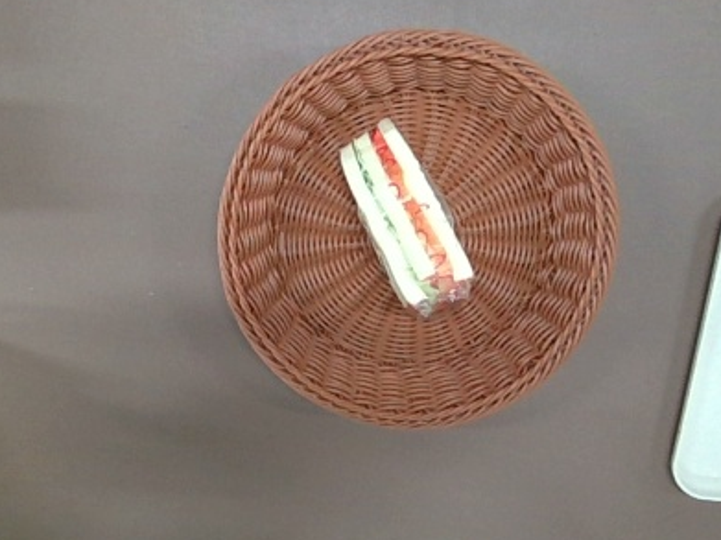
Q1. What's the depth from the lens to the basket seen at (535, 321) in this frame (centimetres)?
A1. 56.3

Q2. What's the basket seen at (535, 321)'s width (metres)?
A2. 0.290

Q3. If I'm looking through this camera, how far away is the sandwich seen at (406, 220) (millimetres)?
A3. 479

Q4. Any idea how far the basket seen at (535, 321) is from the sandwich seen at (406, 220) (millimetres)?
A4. 155

